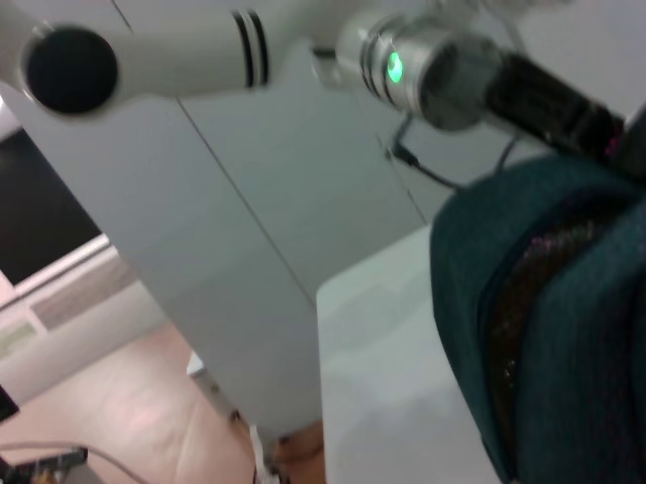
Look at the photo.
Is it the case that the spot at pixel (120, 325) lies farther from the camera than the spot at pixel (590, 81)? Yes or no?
Yes.
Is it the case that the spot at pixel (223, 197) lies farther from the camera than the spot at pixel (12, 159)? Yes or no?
No.
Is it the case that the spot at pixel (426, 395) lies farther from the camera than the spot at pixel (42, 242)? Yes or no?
No.
